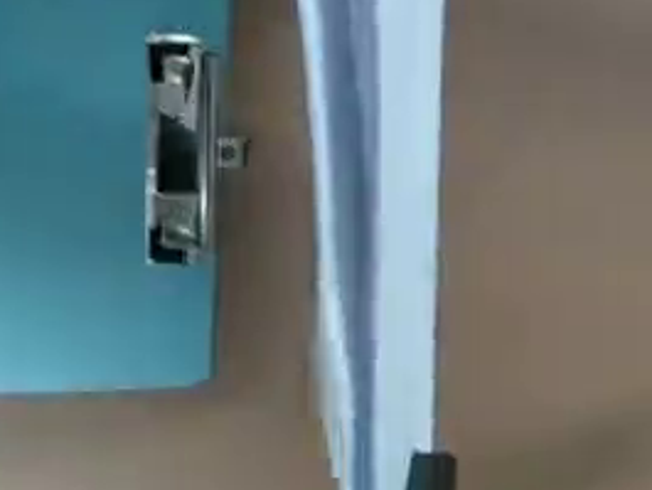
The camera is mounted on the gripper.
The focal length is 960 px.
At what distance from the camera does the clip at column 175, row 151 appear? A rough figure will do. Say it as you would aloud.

forty-one centimetres

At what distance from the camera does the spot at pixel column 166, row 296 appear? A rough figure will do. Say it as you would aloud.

forty-three centimetres

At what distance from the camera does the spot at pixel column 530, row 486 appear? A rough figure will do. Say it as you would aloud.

fifty-one centimetres

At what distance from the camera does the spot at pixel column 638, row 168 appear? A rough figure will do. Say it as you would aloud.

forty-five centimetres

